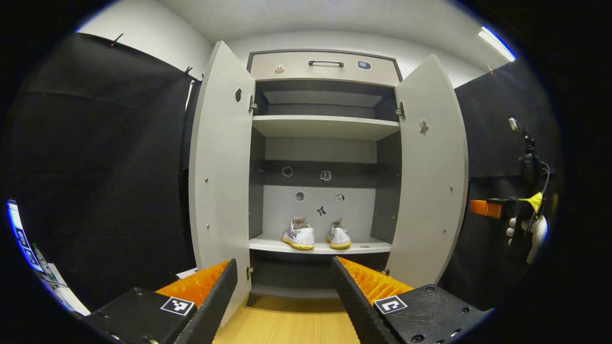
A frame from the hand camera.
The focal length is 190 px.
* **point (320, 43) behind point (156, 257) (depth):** 68.8 cm.
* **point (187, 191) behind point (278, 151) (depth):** 16.2 cm.
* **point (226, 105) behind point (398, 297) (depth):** 28.4 cm.
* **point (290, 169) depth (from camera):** 77.7 cm.
